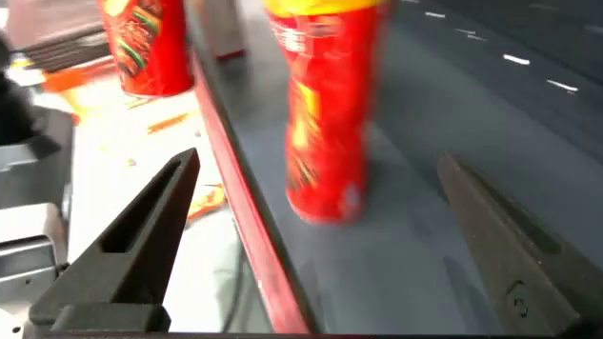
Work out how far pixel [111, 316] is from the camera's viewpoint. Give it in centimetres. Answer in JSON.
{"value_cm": 6.0}
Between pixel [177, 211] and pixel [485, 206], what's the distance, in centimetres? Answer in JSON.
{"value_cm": 9.4}
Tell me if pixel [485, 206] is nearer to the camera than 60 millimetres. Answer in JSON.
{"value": false}
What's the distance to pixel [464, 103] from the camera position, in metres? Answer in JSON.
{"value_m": 0.351}
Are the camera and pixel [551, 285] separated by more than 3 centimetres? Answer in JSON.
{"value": true}
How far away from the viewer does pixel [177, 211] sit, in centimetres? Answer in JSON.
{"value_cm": 10.0}
